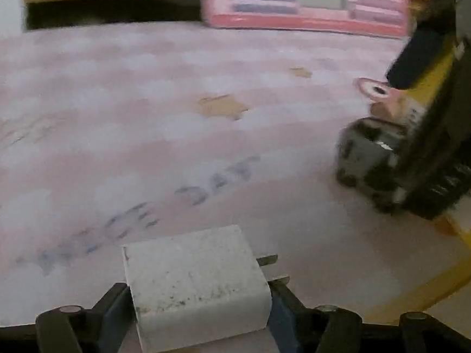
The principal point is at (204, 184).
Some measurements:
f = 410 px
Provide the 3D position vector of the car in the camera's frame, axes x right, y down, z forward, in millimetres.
(97, -20, 223)
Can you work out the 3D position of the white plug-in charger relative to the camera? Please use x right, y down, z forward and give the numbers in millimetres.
(0, 32, 133)
